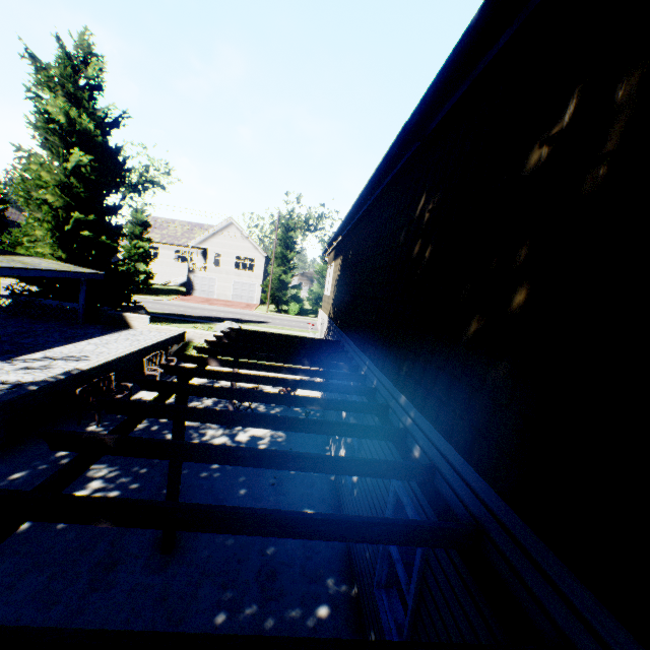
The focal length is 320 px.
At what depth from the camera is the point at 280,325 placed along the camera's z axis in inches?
1170

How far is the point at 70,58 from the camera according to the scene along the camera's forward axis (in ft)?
53.3

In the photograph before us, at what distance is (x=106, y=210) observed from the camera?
18.6 metres

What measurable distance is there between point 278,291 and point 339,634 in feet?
125

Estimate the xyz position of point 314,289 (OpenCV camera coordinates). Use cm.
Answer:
(-136, -447, 4147)

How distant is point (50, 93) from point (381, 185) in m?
18.9

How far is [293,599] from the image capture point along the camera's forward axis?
4934mm

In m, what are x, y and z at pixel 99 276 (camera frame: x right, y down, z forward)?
(-12.75, -2.72, 18.34)

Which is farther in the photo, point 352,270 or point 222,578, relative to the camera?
point 352,270

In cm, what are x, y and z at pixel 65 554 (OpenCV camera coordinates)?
(-413, 365, 518)

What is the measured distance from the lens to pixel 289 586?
5145 mm

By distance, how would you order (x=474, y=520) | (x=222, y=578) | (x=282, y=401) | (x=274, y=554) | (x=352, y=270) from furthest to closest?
(x=352, y=270), (x=274, y=554), (x=222, y=578), (x=282, y=401), (x=474, y=520)

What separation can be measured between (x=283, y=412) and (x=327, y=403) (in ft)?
26.2

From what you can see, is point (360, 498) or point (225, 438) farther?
point (225, 438)

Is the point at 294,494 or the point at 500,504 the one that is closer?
the point at 500,504

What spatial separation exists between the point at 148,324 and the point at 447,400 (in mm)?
19622

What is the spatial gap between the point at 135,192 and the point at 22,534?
63.9 m

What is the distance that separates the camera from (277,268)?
39.8 m

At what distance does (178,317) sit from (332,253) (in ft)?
48.1

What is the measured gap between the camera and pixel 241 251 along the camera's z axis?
4497 centimetres

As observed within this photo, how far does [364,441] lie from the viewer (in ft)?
19.0

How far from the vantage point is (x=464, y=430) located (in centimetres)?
266

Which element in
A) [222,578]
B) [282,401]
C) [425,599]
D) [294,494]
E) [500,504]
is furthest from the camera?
[294,494]
